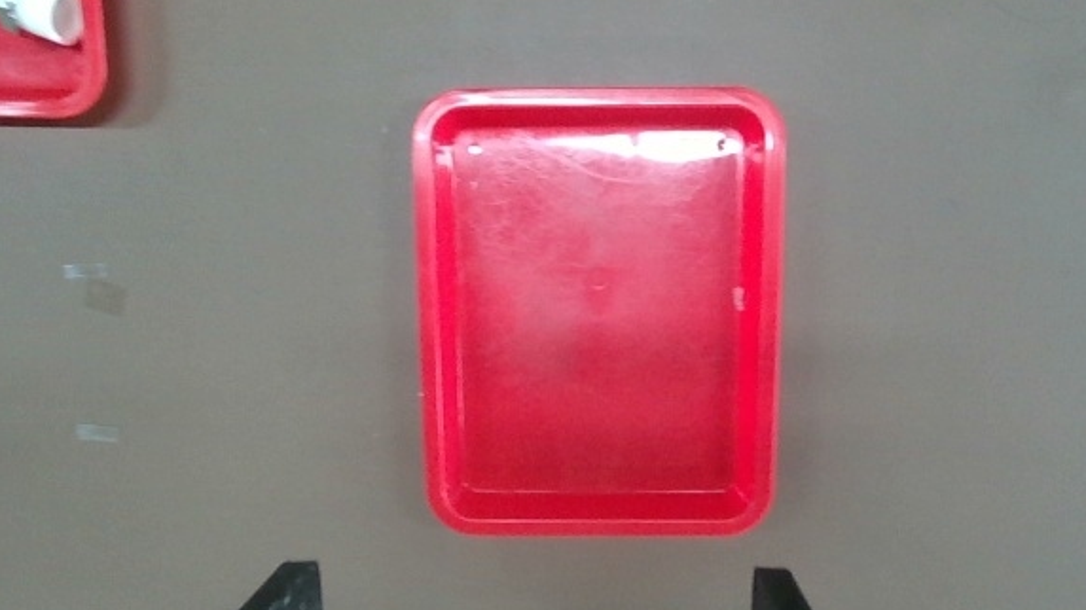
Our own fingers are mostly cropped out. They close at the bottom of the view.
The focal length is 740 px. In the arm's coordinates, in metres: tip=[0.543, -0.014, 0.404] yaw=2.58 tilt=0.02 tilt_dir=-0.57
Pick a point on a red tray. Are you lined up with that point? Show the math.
Red tray: at (601, 222)
Going straight down, the gripper lands at: (584, 332)
Offset right in the picture ≈ 0.014 m
Offset up in the picture ≈ 0.083 m
Picture right, in the arm's axes = (cos(yaw), sin(yaw)) = (cos(2.58), sin(2.58)) = (-0.846, 0.533)
Picture up, in the arm's axes = (-sin(yaw), cos(yaw)) = (-0.533, -0.846)
Move = offset right × picture right + offset up × picture up = 0.014 × (-0.846, 0.533) + 0.083 × (-0.533, -0.846) = (-0.056, -0.063) m
Target = tip + move = (0.543, -0.014) + (-0.056, -0.063) = (0.487, -0.077) m
Distance to move = √((-0.056)² + (-0.063)²) = 0.084 m
Lined up (within 0.02 m)? 0.084 ≥ 0.02, so no
